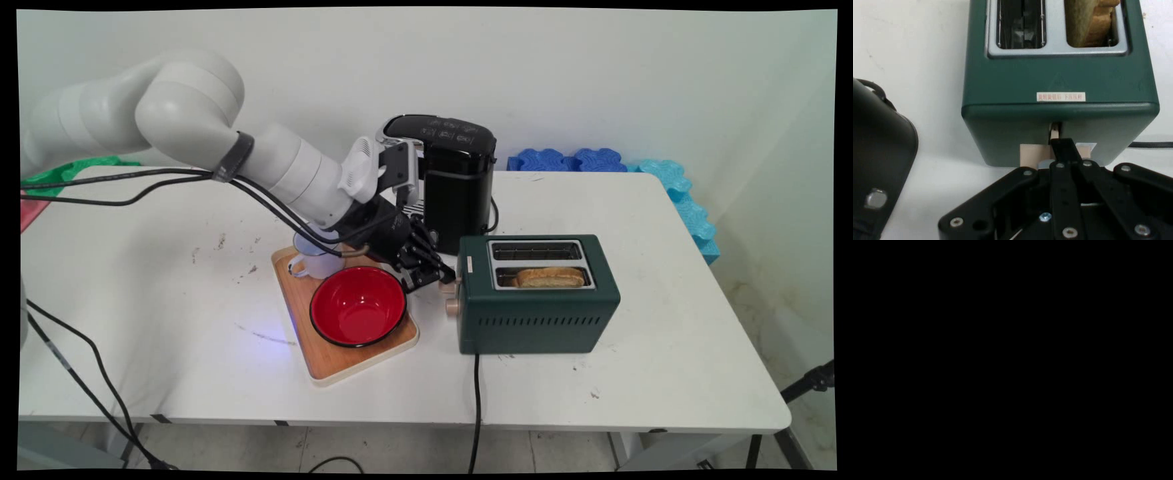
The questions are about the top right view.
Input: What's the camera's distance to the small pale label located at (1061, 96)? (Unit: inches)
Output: 7.4 in
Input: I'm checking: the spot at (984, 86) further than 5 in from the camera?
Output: yes
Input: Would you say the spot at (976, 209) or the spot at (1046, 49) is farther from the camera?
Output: the spot at (1046, 49)
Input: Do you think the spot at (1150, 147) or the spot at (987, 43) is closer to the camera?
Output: the spot at (987, 43)
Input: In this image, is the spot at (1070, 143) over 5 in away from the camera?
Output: yes
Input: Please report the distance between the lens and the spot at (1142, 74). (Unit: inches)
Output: 7.6 in
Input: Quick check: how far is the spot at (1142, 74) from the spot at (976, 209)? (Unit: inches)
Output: 5.4 in
